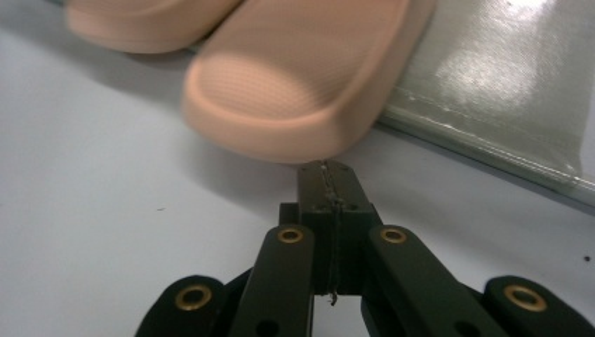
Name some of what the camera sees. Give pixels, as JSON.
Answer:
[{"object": "pink slide", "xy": [295, 106]}]

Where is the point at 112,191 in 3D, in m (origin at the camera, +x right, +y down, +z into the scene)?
(-0.093, 0.011, 0.154)

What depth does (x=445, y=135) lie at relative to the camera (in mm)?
148

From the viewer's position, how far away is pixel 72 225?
0.477 feet

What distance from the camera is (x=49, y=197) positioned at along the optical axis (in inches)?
6.09

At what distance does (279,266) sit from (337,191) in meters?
0.033

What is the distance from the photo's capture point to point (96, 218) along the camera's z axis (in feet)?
0.480

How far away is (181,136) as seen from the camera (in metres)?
0.169

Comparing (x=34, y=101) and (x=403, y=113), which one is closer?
(x=403, y=113)

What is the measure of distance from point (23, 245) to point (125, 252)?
0.051 meters

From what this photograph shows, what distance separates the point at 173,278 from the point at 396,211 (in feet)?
0.333

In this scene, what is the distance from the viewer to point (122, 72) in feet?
0.663

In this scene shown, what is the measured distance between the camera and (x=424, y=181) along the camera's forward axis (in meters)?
0.143

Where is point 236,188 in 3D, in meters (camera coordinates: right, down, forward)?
(-0.029, 0.010, 0.149)

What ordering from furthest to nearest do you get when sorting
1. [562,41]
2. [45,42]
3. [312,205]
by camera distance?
[45,42] > [562,41] > [312,205]

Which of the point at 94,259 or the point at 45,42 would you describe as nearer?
the point at 94,259

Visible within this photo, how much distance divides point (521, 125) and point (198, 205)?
0.164 metres

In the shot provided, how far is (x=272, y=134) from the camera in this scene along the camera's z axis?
0.412 feet
